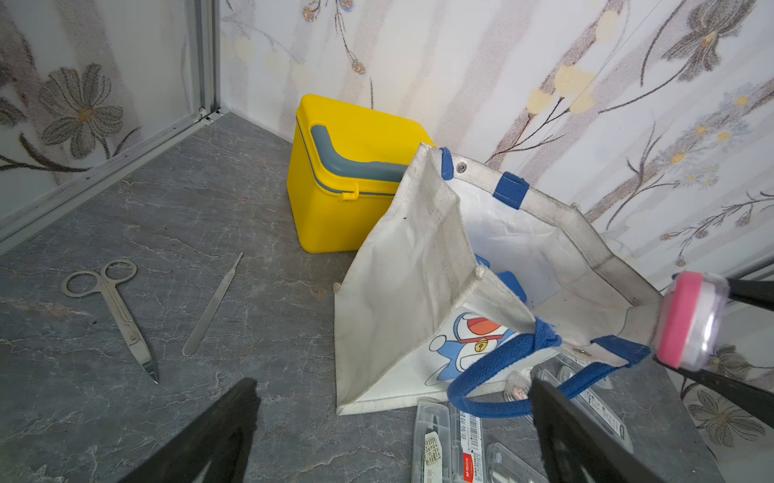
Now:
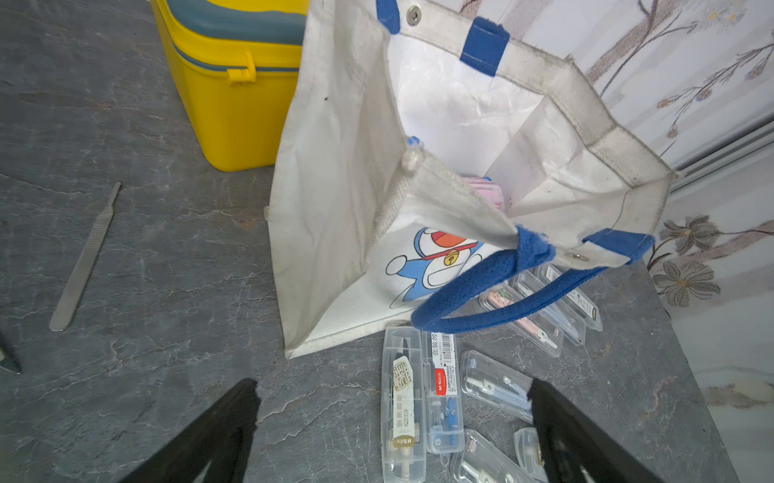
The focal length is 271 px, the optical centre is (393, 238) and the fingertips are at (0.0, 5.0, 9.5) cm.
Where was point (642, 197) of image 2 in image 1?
[641, 314]
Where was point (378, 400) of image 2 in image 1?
[409, 475]
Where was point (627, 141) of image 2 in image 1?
[624, 269]
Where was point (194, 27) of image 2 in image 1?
[330, 169]
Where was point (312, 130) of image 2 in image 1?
[390, 235]
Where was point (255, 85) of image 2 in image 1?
[354, 201]
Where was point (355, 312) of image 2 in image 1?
[398, 382]
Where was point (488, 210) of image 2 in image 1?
[517, 303]
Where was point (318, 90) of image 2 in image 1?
[400, 212]
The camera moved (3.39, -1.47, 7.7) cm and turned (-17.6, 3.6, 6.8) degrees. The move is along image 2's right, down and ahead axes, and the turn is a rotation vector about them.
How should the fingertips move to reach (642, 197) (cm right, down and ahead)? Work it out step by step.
Same point in image 1: (641, 314)
Lens distortion: small
Without the rotation = (641, 314) rotated by (17.6, -3.6, -6.8) degrees = (609, 201)
Disparity in x = 609 - 642 = -33 px
Pixels from centre = 609 - 393 = 216 px
Depth = (focal length * move right - pixels from centre * move ahead) / disparity = (271 * 3.39 - 216 * 7.7) / (-33) = (918.69 - 1663.2) / (-33) = -744.51 / (-33) = 22.6 cm
Right of the camera: about 20.8 cm
Down from the camera: about -3.2 cm
From the fingertips = (right, down, depth) - fingertips = (20.8, -3.2, 22.6) - (0.0, 5.0, 9.5) = (20.8, -8.2, 13.1) cm
Between the fingers? no
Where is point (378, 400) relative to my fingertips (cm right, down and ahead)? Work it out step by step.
Same point in image 1: (409, 475)
Lens distortion: small, but non-square pixels can throw off triangulation
Estimated depth: about 26.5 cm
Right of the camera: about -1.5 cm
Down from the camera: about 14.9 cm
From the fingertips = (right, down, depth) - fingertips = (-1.5, 14.9, 26.5) - (0.0, 5.0, 9.5) = (-1.5, 9.9, 17.0) cm
Between the fingers? no
